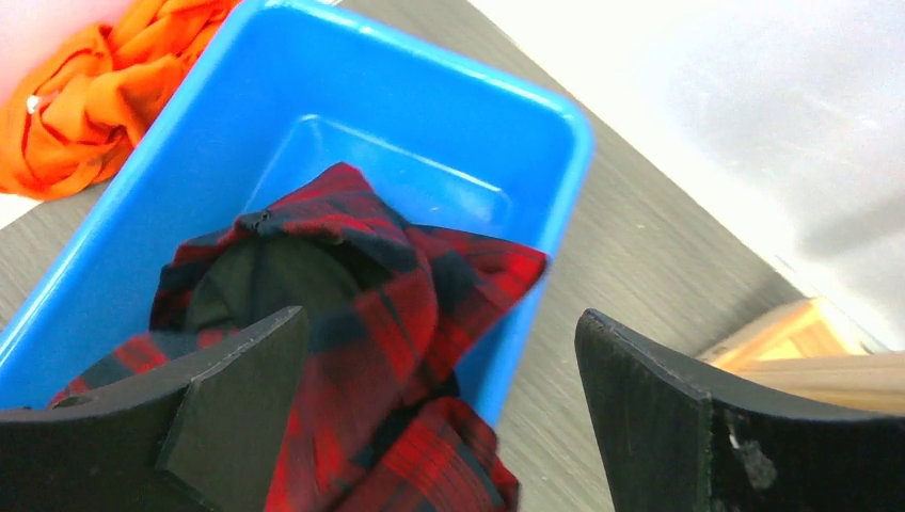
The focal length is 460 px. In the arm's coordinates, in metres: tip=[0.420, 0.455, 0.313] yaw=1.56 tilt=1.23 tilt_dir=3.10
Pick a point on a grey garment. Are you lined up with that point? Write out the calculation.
Grey garment: pixel (274, 272)
Where the gripper would land if lowered vertically: (409, 392)
Gap right in the picture ≈ -0.085 m
Gap up in the picture ≈ 0.052 m
Picture right, in the arm's axes = (cos(yaw), sin(yaw)) = (cos(1.56), sin(1.56)) = (0.011, 1.000)
Picture up, in the arm's axes = (-sin(yaw), cos(yaw)) = (-1.000, 0.011)
Move = gap right × picture right + gap up × picture up = -0.085 × (0.011, 1.000) + 0.052 × (-1.000, 0.011) = (-0.053, -0.084) m
New position = tip + move = (0.420, 0.455) + (-0.053, -0.084) = (0.367, 0.371) m
Distance to move = √((-0.053)² + (-0.084)²) = 0.099 m
Lined up (within 0.02 m)? 0.099 ≥ 0.02, so no
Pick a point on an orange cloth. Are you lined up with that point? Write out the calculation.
Orange cloth: pixel (105, 84)
Where the gripper would land if lowered vertically: (409, 392)
Gap right in the picture ≈ -0.255 m
Gap up in the picture ≈ 0.226 m
Picture right, in the arm's axes = (cos(yaw), sin(yaw)) = (cos(1.56), sin(1.56)) = (0.011, 1.000)
Picture up, in the arm's axes = (-sin(yaw), cos(yaw)) = (-1.000, 0.011)
Move = gap right × picture right + gap up × picture up = -0.255 × (0.011, 1.000) + 0.226 × (-1.000, 0.011) = (-0.229, -0.253) m
New position = tip + move = (0.420, 0.455) + (-0.229, -0.253) = (0.191, 0.202) m
Distance to move = √((-0.229)² + (-0.253)²) = 0.341 m
Lined up (within 0.02 m)? 0.341 ≥ 0.02, so no
